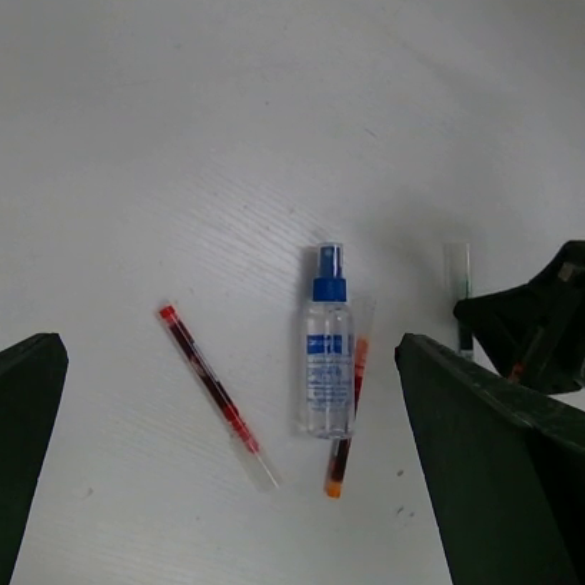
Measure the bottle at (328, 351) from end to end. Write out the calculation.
Physical size ~ 12.9 cm
Edges: (328, 243), (328, 438)
Apparent size = 438 - 243 = 195 px
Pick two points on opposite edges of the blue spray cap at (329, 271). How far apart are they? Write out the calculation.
Physical size ~ 3.9 cm
Edges: (329, 243), (329, 301)
Apparent size = 301 - 243 = 58 px
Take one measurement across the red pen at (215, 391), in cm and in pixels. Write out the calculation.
Physical size ~ 14.4 cm
Edges: (166, 304), (271, 488)
Apparent size = sqrt((271 - 166)**2 + (488 - 304)**2) = 212 px
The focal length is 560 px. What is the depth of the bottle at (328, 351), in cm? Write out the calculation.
Distance = focal length * physical size / apparent size = 560 * 12.9 / 195 = 37.0 cm
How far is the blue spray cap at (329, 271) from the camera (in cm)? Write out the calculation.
Distance = focal length * physical size / apparent size = 560 * 3.9 / 58 = 37.7 cm
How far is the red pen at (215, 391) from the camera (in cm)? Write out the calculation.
Distance = focal length * physical size / apparent size = 560 * 14.4 / 212 = 38.0 cm
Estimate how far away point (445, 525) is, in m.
0.12
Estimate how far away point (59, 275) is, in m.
0.34
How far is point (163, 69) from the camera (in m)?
0.37
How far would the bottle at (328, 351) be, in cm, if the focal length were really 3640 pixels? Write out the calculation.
Distance = focal length * physical size / apparent size = 3640 * 12.9 / 195 = 240.8 cm
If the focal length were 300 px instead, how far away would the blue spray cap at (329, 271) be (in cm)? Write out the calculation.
Distance = focal length * physical size / apparent size = 300 * 3.9 / 58 = 20.2 cm
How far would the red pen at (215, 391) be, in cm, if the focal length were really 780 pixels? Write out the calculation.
Distance = focal length * physical size / apparent size = 780 * 14.4 / 212 = 53.0 cm
